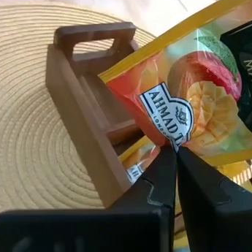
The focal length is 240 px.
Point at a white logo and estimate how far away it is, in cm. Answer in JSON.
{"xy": [169, 131], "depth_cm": 11.4}
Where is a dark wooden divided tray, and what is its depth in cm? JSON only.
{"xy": [82, 98], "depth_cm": 17.1}
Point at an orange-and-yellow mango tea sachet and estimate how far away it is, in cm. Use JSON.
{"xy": [231, 84], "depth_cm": 11.0}
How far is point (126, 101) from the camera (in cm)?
11.5
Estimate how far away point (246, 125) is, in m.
0.115
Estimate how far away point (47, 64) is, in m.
0.195
